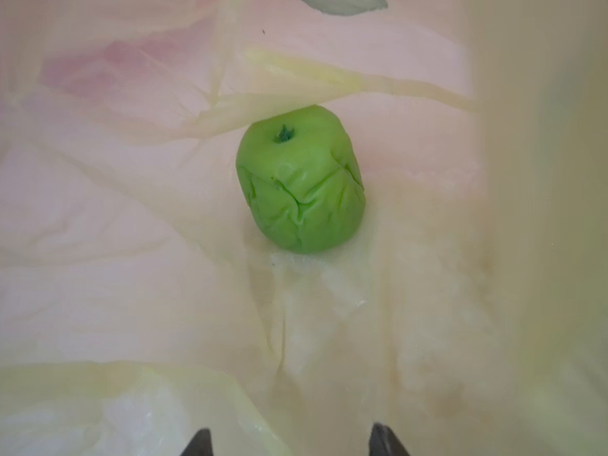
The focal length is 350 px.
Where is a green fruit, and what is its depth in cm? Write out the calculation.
Pixel: (300, 180)
Opposite edges: (245, 200), (358, 165)
Apparent size = sqrt((358 - 245)**2 + (200 - 165)**2) = 118 px
True size ~ 6.6 cm
Depth = focal length * true size / apparent size = 350 * 6.6 / 118 = 19.6 cm
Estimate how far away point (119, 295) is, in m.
0.223
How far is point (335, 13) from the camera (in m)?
0.361
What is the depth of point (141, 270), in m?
0.230
